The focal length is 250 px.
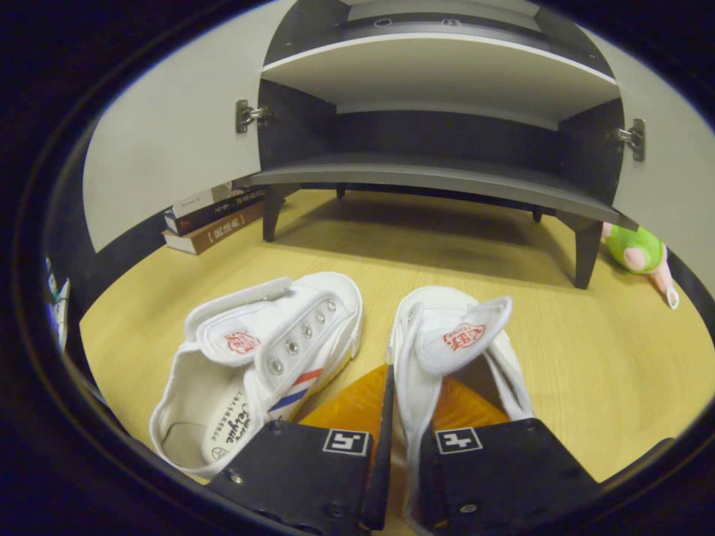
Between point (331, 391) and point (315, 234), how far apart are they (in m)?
0.283

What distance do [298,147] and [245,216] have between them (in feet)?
0.618

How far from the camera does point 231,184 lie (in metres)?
0.388

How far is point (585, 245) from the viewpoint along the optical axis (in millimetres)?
187

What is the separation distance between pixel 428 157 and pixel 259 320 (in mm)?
356

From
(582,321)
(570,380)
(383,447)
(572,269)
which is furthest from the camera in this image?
(572,269)

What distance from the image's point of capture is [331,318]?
167mm

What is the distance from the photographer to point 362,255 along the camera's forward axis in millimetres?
312

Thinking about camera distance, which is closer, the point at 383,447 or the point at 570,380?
the point at 383,447

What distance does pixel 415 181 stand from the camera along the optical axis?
0.206 meters

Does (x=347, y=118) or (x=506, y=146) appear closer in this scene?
(x=506, y=146)

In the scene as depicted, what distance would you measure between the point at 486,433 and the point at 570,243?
44.6 centimetres

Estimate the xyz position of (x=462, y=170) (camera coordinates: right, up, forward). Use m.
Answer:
(0.114, 0.128, 0.231)

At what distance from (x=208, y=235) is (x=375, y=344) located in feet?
1.225

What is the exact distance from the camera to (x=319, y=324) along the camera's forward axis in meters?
0.153

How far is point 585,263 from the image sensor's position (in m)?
0.194

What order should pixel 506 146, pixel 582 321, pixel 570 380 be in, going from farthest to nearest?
1. pixel 506 146
2. pixel 582 321
3. pixel 570 380

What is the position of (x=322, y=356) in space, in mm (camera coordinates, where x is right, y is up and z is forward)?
(-24, -61, 138)

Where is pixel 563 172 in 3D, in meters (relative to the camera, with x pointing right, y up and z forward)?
(0.379, 0.218, 0.292)

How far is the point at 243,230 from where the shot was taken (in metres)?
0.436

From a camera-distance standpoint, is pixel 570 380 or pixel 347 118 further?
pixel 347 118

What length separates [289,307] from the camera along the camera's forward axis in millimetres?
161

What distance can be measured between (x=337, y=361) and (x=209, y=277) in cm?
25.7
